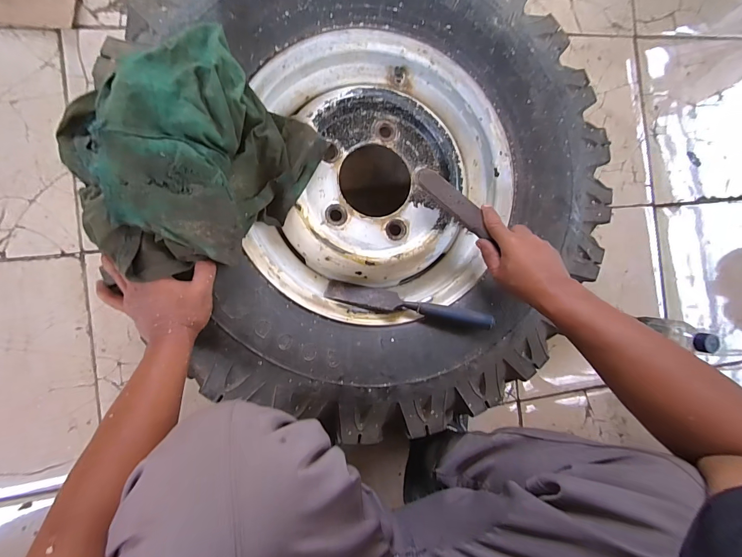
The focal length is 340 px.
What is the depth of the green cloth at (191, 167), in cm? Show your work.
Edges: (92, 242), (255, 93)
Physical size ≈ 27.8 cm
Apparent size = √((255 - 92)² + (242 - 93)²) = 221 px
Distance = focal length × physical size / apparent size = 340 × 27.8 / 221 = 42.8 cm
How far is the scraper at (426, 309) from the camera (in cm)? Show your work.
Edges: (324, 291), (494, 319)
Physical size ≈ 25.7 cm
Apparent size = √((494 - 324)² + (319 - 291)²) = 172 px
Distance = focal length × physical size / apparent size = 340 × 25.7 / 172 = 50.8 cm
